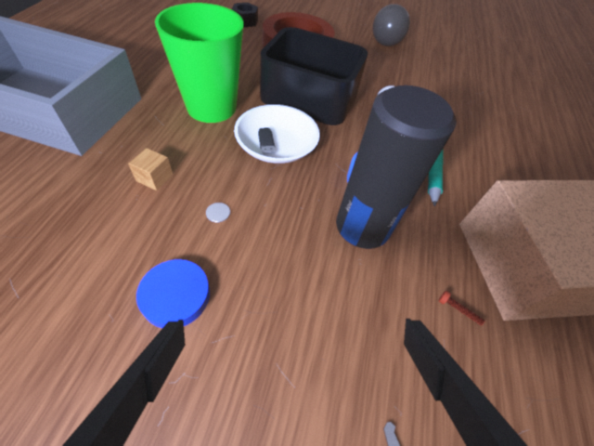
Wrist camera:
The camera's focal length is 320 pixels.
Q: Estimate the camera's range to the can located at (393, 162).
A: 21.0cm or so.
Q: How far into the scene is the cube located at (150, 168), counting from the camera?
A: Close to 29.7cm.
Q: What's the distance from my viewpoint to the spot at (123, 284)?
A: 25.7cm or so.
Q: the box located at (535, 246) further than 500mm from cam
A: no
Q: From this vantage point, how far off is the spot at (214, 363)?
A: Roughly 23.0cm.
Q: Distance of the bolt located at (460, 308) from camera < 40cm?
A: yes
